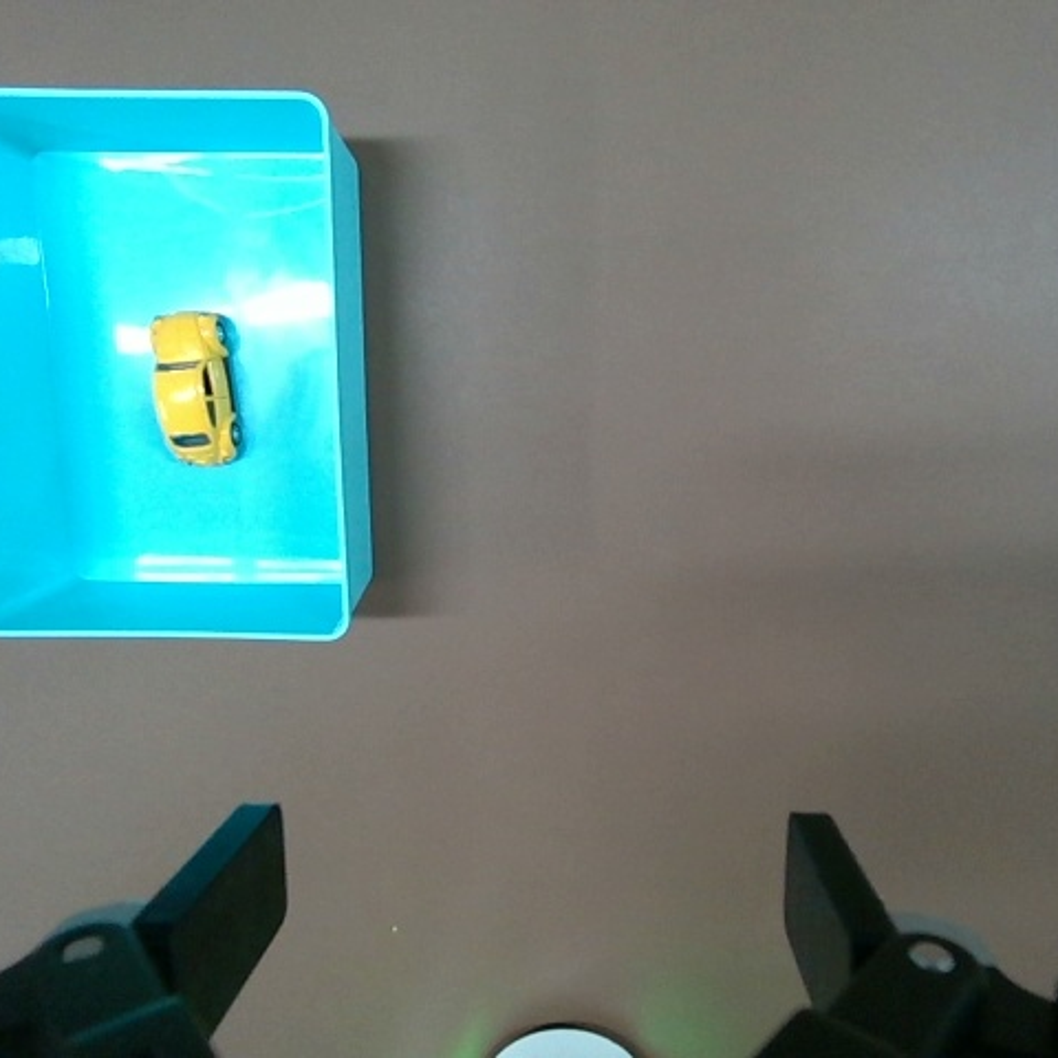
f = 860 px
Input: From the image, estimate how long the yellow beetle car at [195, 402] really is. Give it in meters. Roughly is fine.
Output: Around 0.10 meters long.
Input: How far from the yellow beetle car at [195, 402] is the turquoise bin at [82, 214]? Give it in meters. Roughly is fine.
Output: ~0.16 meters
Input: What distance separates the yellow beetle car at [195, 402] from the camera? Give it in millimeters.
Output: About 565 millimeters.
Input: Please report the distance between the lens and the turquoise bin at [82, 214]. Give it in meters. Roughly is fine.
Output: About 0.58 meters from the camera.
